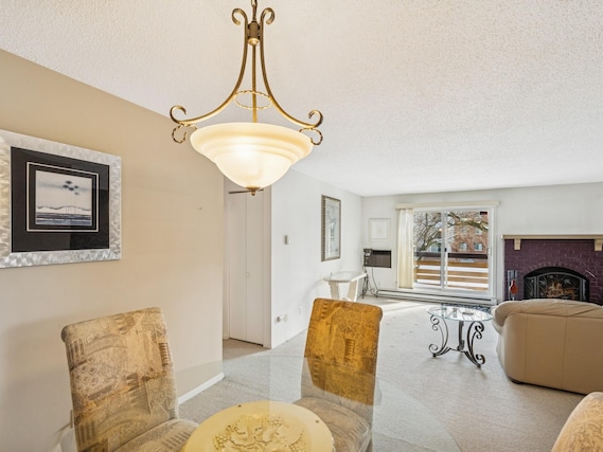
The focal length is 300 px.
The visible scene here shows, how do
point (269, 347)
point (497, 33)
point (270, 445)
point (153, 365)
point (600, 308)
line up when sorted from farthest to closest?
1. point (269, 347)
2. point (600, 308)
3. point (153, 365)
4. point (497, 33)
5. point (270, 445)

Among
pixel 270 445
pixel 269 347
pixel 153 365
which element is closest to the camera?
pixel 270 445

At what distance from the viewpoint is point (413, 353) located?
3620 millimetres

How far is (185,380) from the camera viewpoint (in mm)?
2589

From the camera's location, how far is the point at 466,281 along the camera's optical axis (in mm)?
6174

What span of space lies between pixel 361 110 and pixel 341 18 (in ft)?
3.30

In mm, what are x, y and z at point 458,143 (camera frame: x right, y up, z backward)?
(1549, 814, -2978)

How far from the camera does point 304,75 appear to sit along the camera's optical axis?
177cm

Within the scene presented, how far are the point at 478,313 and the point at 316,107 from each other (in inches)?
121

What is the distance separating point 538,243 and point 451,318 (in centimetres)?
327

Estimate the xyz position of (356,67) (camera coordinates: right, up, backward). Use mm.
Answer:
(307, 878, -1681)

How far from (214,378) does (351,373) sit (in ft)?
5.27

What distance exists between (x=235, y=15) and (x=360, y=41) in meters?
0.59

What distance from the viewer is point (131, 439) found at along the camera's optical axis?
1410mm

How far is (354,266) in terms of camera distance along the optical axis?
21.6ft

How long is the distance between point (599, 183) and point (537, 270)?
1.74 meters

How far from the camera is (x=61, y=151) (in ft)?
5.84

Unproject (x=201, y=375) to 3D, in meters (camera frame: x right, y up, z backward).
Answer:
(-0.87, -1.31, -2.70)

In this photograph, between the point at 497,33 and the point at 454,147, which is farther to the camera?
the point at 454,147

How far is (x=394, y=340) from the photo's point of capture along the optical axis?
13.3 ft

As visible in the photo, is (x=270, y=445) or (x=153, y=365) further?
(x=153, y=365)

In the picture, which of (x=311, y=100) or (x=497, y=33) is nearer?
(x=497, y=33)

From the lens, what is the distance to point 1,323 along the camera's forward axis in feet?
5.19
